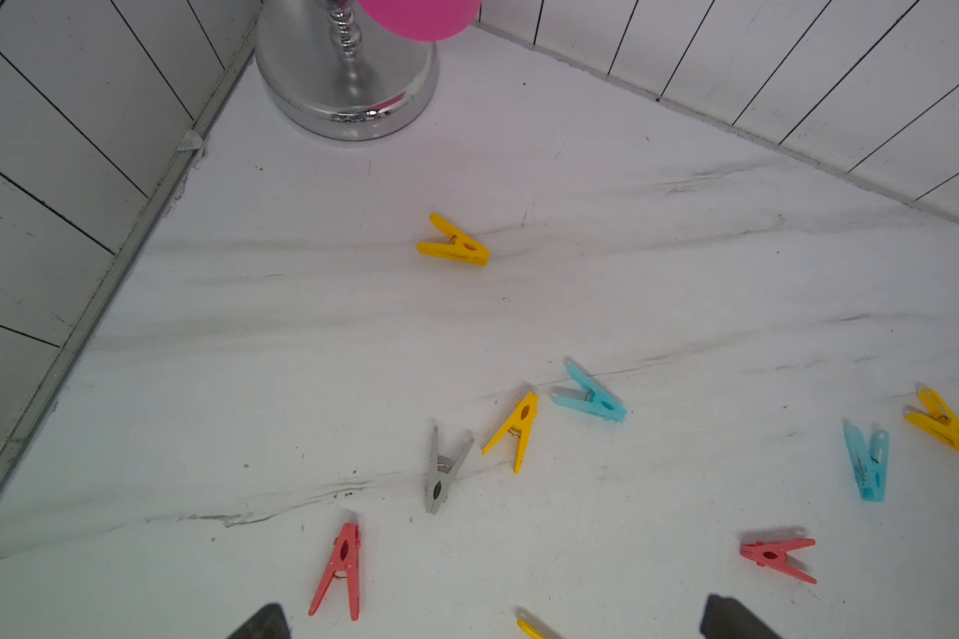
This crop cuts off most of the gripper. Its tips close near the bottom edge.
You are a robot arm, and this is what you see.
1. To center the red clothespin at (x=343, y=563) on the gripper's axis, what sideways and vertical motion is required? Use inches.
It's 3.6 inches left and 5.4 inches down in the gripper's frame.
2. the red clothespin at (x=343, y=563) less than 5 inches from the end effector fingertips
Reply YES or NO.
NO
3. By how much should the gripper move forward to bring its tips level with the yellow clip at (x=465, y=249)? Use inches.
10.9 inches forward.
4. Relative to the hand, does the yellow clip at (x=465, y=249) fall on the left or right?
For the yellow clip at (x=465, y=249), it's left.
